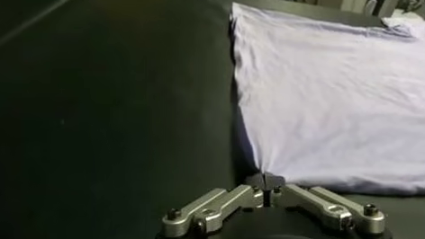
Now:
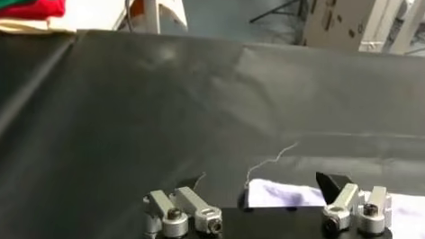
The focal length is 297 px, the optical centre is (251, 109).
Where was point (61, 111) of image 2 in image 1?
[96, 1]
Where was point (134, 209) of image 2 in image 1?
[135, 34]
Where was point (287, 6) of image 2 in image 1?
hidden
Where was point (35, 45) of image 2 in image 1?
out of view
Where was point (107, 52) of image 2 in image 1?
out of view
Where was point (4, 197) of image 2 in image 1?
[68, 22]
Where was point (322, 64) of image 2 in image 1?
[265, 3]
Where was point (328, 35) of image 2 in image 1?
hidden
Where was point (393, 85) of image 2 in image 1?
[309, 17]
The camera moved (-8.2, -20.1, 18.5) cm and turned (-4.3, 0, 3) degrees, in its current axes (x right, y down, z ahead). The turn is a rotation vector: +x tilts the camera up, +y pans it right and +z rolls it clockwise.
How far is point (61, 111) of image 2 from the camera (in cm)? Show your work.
In image 1: (96, 1)
Lens distortion: small
Without the rotation = (96, 1) rotated by (4.3, 0, -3) degrees = (85, -16)
Parallax in y = -16 − 111 = -127 px
Pixels from centre = -16 − 109 = -125 px
Depth = (focal length × move down − pixels from centre × move ahead) / parallax = (297 × (-20.1) − (-125) × 18.5) / (-127) = (-5969.7 − (-2312.5)) / (-127) = -3657.2 / (-127) = 28.8 cm
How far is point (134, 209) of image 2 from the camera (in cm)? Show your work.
In image 1: (135, 34)
Lens distortion: small
Without the rotation = (135, 34) rotated by (4.3, 0, -3) degrees = (128, 16)
Parallax in y = 16 − 209 = -193 px
Pixels from centre = 16 − 109 = -93 px
Depth = (focal length × move down − pixels from centre × move ahead) / parallax = (297 × (-20.1) − (-93) × 18.5) / (-193) = (-5969.7 − (-1720.5)) / (-193) = -4249.2 / (-193) = 22.0 cm
